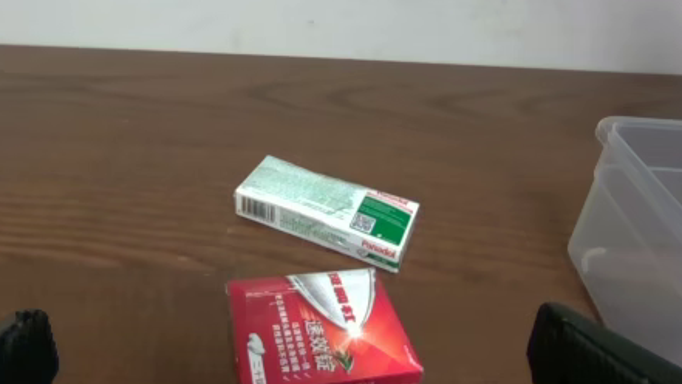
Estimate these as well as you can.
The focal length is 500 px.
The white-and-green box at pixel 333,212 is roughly 1.8 inches across.
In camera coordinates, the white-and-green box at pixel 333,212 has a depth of 13.1 inches.
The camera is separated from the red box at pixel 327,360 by 9.2 inches.
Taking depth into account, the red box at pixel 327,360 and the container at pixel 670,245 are 6.8 inches apart.
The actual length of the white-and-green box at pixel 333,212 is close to 4.7 inches.
